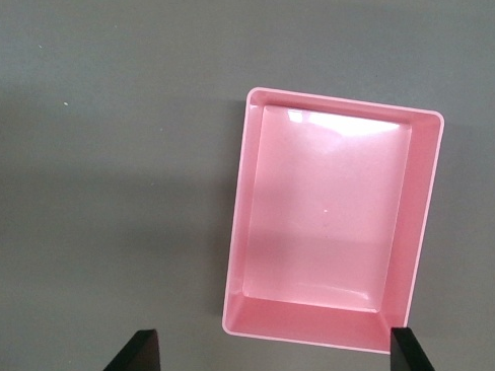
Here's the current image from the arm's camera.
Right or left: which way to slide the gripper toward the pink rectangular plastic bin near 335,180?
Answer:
My answer: right.
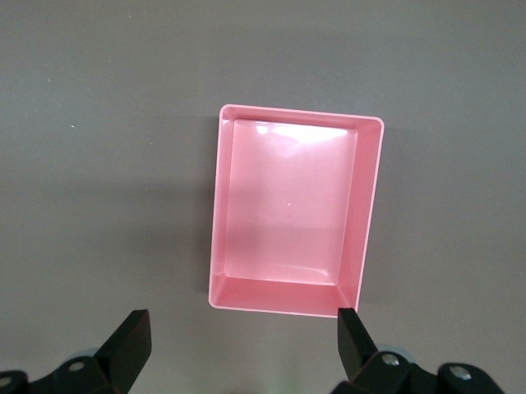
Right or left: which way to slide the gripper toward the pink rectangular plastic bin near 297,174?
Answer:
My answer: right.
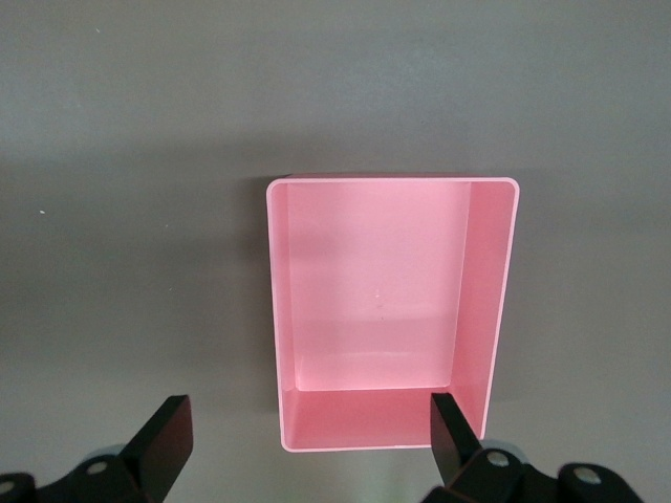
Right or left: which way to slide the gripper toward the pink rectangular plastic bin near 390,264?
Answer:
My answer: right.
